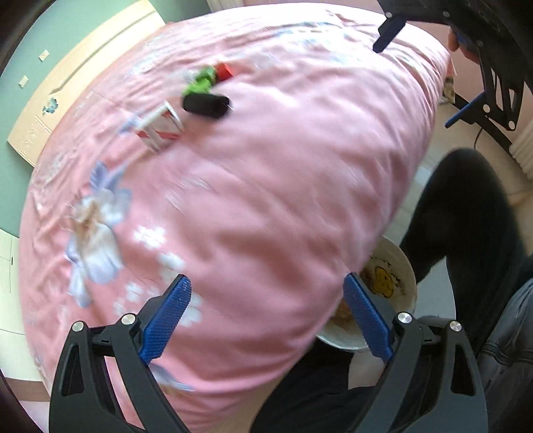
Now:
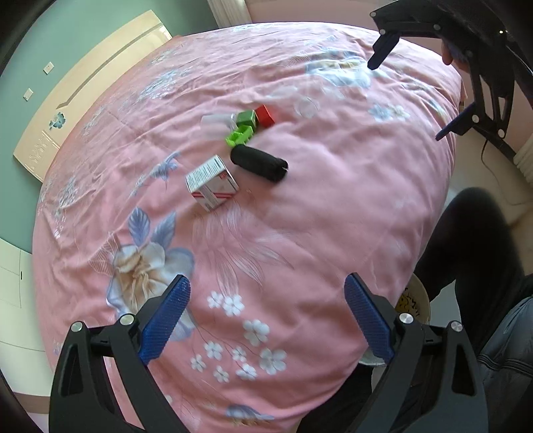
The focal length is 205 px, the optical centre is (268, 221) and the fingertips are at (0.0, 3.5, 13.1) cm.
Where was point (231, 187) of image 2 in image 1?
[175, 126]
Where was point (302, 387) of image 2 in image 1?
[225, 352]
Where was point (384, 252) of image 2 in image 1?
[331, 176]
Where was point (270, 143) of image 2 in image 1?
[223, 91]
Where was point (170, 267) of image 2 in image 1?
[113, 208]
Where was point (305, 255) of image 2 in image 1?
[232, 180]
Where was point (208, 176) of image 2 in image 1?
[154, 116]
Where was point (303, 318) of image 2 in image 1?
[220, 251]
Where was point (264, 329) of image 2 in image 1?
[179, 265]
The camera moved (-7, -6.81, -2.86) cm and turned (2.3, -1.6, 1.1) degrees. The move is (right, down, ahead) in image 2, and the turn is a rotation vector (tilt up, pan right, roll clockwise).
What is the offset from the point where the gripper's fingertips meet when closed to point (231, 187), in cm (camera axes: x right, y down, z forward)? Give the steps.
Same point in image 1: (175, 126)
Lens distortion: too large to triangulate
Depth by eye ≈ 26.9 cm
Right of the camera = (x − centre x) × depth ÷ focal length = (231 − 268) × 26.9 ÷ 205 = -4.9 cm
Down from the camera = (y − centre y) × depth ÷ focal length = (187 − 221) × 26.9 ÷ 205 = -4.5 cm
Offset = (right, down, depth) − fingertips = (-4.9, -4.5, 26.9) − (0.0, 3.5, 13.1) = (-4.9, -8.0, 13.8) cm
Between the fingers? no
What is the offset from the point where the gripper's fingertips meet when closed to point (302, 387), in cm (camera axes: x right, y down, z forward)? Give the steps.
Same point in image 1: (225, 352)
Lens distortion: too large to triangulate
Depth by eye ≈ 17.3 cm
Right of the camera ≈ 3.8 cm
Down from the camera ≈ 18.9 cm
Offset = (right, down, depth) − fingertips = (3.8, 18.9, 17.3) − (0.0, 3.5, 13.1) = (3.8, 15.4, 4.2) cm
Between the fingers? no
